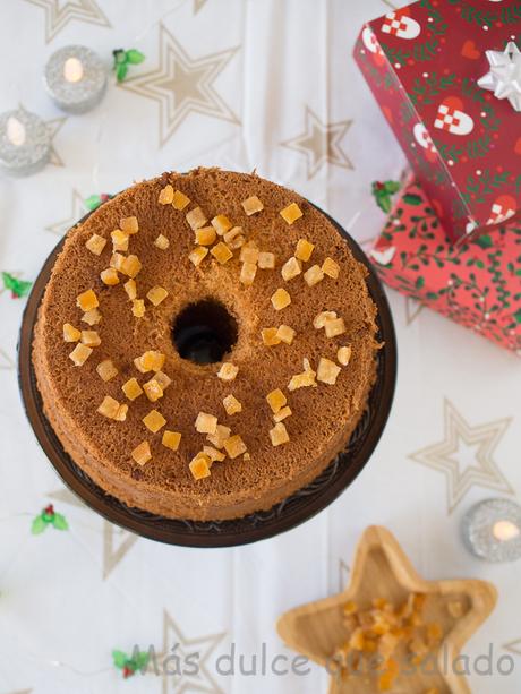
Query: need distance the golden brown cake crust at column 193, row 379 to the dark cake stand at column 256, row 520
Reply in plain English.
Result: About 9.5cm apart.
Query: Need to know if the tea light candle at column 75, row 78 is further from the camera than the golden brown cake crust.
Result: yes
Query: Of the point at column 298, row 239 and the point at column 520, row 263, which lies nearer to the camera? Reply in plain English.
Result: The point at column 298, row 239, I think.
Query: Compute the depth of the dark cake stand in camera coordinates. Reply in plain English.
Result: Its depth is about 68.3cm.
